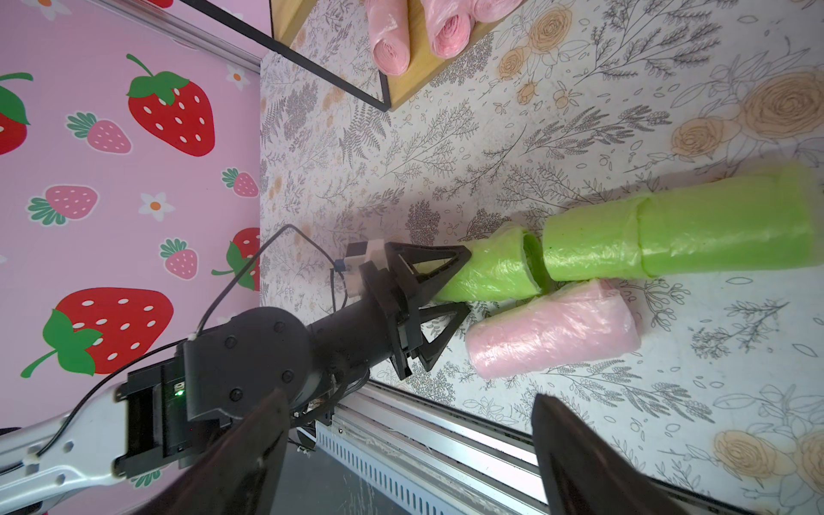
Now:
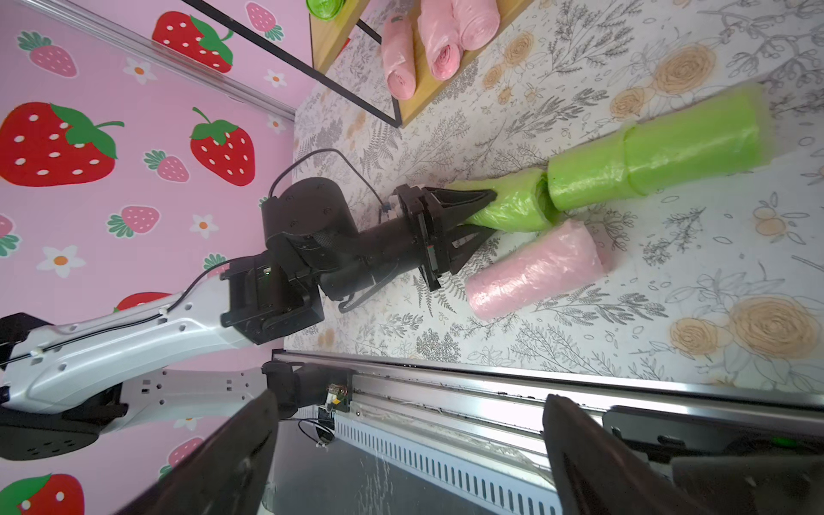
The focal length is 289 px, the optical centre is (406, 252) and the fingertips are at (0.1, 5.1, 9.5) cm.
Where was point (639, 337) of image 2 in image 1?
[673, 437]
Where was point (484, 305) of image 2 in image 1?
[488, 366]
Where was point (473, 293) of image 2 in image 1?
[475, 352]
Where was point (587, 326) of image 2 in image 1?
[609, 406]
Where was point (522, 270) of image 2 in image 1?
[537, 335]
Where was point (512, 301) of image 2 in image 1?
[522, 366]
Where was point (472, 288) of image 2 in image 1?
[474, 345]
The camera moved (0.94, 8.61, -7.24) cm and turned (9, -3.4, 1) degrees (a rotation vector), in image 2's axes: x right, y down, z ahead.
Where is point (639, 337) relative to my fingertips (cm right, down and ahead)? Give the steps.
Match in image 1: (673, 437)
Lens distortion: small
With the camera's turn undone = (673, 437) rotated by (-9, 3.4, -1) degrees = (750, 519)
Shift in y = 519 - 337 = 182 px
Pixels from centre = 519 - 252 = 267 px
Depth = (focal length · move down - pixels from centre · move ahead) / shift = (289 · 8.61 - 267 · (-7.24)) / 182 = (2488.29 - (-1933.08)) / 182 = 4421.37 / 182 = 24.3 cm
Right of the camera ≈ 19.7 cm
Down from the camera ≈ 6.7 cm
From the fingertips = (right, down, depth) - fingertips = (19.7, 6.7, 24.3) - (0.1, 5.1, 9.5) = (19.6, 1.6, 14.8) cm
Would closing now pinch that exact spot? no
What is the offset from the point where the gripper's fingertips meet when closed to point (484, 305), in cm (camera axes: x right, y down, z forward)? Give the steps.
Match in image 1: (488, 366)
Lens distortion: small
With the camera's turn undone = (488, 366) rotated by (-9, 3.4, -1) degrees = (517, 424)
Shift in y = 424 - 305 = 119 px
Pixels from centre = 424 - 252 = 172 px
Depth = (focal length · move down - pixels from centre · move ahead) / shift = (289 · 8.61 - 172 · (-7.24)) / 119 = (2488.29 - (-1245.28)) / 119 = 3733.57 / 119 = 31.4 cm
Right of the camera ≈ 8.5 cm
Down from the camera ≈ 5.3 cm
From the fingertips = (right, down, depth) - fingertips = (8.5, 5.3, 31.4) - (0.1, 5.1, 9.5) = (8.4, 0.2, 21.9) cm
Would closing now pinch that exact spot? no
